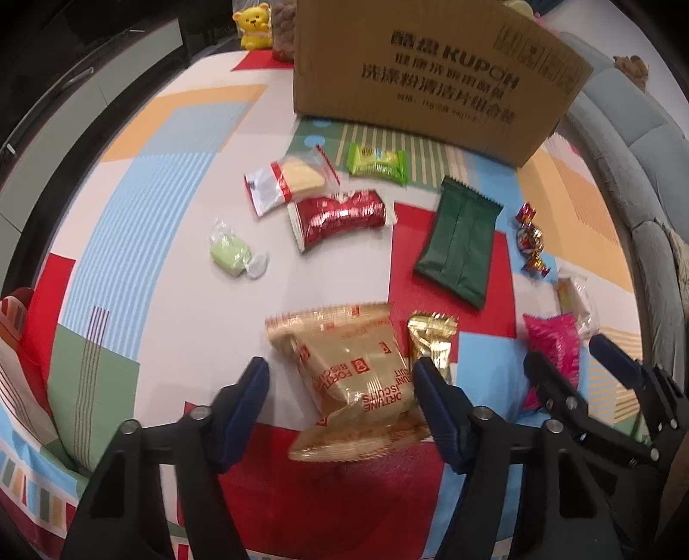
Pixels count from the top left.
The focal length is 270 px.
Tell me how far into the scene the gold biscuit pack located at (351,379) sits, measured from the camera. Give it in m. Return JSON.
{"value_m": 0.098}

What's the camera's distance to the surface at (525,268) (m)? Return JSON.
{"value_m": 0.170}

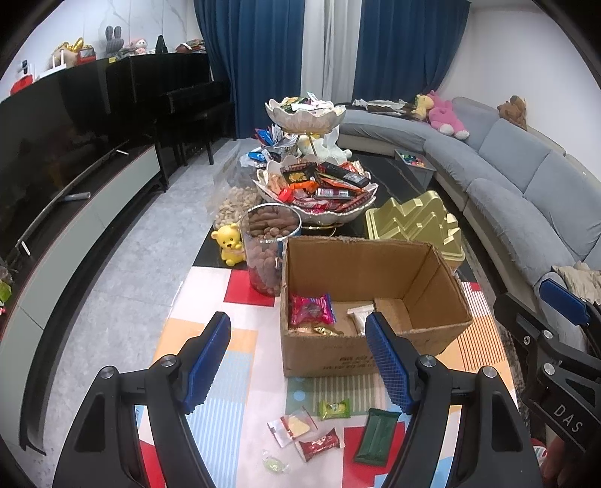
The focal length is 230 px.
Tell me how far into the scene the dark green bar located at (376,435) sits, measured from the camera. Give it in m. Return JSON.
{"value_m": 0.240}

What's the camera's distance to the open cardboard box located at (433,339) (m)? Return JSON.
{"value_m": 0.229}

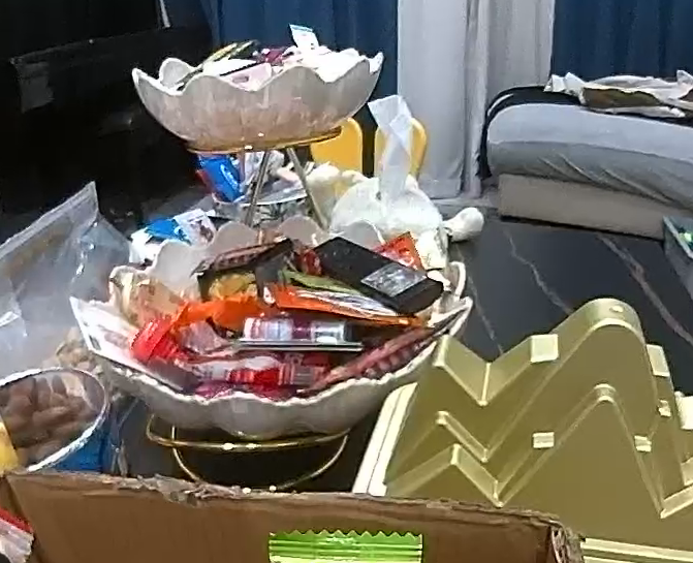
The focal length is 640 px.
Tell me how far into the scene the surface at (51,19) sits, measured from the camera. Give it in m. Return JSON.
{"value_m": 1.907}

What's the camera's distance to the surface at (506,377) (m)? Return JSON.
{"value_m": 0.277}

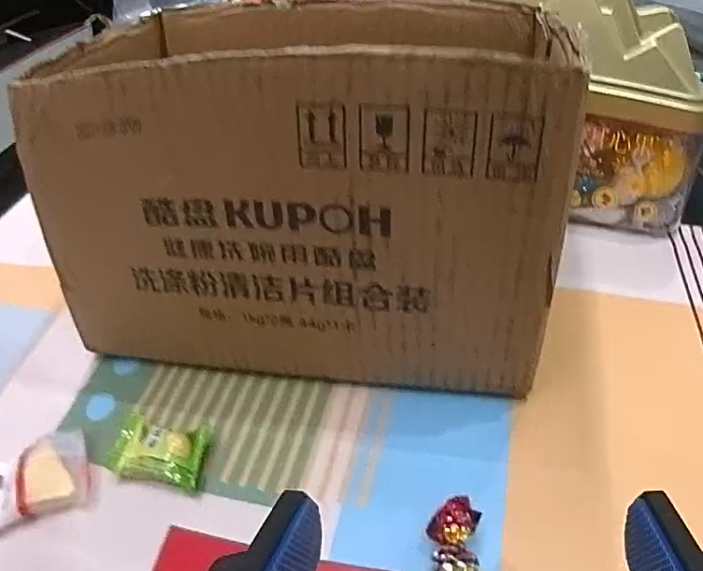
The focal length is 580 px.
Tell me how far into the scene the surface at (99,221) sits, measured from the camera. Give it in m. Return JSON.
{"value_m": 0.235}

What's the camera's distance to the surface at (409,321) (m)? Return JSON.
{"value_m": 0.235}

